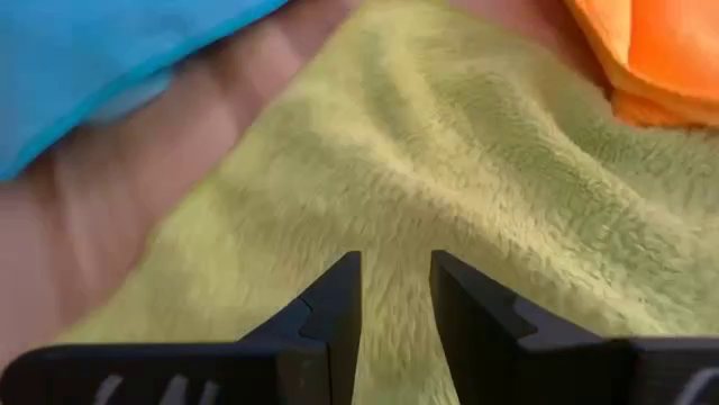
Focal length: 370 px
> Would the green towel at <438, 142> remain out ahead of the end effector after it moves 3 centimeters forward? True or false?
True.
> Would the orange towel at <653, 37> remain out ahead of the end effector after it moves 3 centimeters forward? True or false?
True.
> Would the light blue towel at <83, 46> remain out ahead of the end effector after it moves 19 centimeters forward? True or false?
False.
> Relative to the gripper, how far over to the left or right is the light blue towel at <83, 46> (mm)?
Left: 137 millimeters.
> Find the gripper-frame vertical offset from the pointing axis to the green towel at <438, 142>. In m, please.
Up: 0.025 meters.
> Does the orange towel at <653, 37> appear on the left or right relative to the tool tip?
Right.
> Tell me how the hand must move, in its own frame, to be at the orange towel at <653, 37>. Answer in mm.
Right: 116 millimeters, up: 68 millimeters, forward: 78 millimeters.
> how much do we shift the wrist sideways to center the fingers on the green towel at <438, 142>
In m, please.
Right: 0.023 meters.
